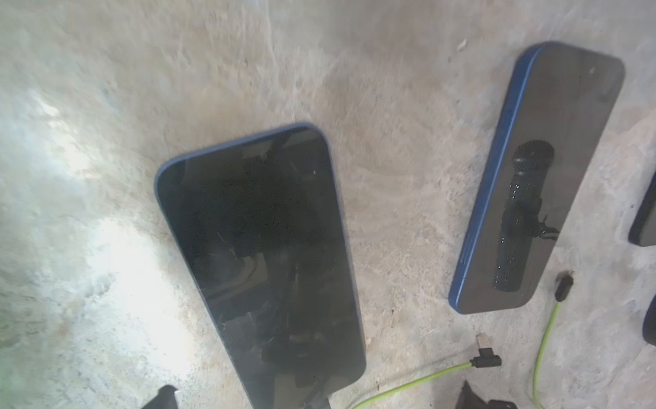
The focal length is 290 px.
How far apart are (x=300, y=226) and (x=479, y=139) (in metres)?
0.105

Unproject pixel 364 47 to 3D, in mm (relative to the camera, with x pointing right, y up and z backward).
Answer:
(15, 60, -127)

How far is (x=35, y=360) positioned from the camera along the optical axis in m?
0.114

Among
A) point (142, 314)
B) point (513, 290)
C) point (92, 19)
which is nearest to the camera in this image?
point (92, 19)

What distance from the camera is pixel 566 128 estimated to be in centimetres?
16.6

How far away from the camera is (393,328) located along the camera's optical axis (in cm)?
17.5

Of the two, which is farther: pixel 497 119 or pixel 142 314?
pixel 497 119

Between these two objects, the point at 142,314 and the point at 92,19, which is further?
the point at 142,314

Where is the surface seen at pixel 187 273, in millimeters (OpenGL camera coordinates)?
(-63, -30, -127)

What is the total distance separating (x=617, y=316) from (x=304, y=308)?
0.301 m

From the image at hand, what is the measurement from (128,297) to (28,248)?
0.037 meters

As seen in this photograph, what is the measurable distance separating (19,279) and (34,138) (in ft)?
0.170

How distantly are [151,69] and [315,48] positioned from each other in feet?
0.199

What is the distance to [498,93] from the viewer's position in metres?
0.155

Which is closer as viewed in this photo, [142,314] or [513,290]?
[142,314]

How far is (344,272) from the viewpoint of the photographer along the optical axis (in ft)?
0.469

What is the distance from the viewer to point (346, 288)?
0.146 metres

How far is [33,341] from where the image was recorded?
4.41 inches

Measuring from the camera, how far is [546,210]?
0.587 ft

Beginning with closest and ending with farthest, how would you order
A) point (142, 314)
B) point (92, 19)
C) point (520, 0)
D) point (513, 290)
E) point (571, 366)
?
point (92, 19) → point (142, 314) → point (520, 0) → point (513, 290) → point (571, 366)

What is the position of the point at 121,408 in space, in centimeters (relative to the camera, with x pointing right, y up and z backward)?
(-10.2, -9.4, -13.2)

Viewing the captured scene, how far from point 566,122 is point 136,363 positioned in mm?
250

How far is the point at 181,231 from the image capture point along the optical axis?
0.372 ft
